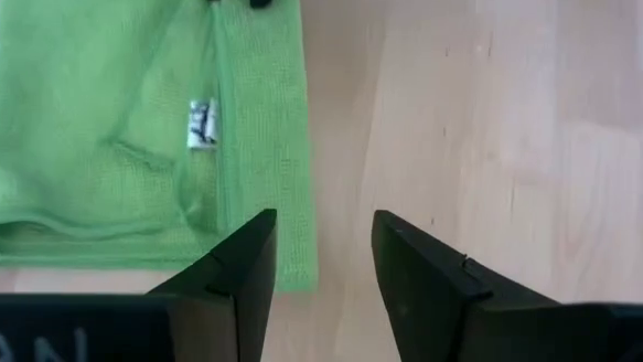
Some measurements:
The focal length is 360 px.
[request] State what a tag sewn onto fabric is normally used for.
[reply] It normally shows information such as the brand, size or care instructions.
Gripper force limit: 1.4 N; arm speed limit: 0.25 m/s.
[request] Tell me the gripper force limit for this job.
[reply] The gripper force limit is 1.4 N.
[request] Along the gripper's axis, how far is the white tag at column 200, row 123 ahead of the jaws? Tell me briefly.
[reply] 64 mm ahead.
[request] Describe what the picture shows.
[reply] A green cloth with a small black-and-white tag lies on a light wooden surface, with two dark gripper fingers in the foreground.
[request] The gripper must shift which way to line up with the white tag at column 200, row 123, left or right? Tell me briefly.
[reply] Left for the white tag at column 200, row 123.
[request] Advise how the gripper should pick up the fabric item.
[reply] Pinch a fold gently and lift slowly.
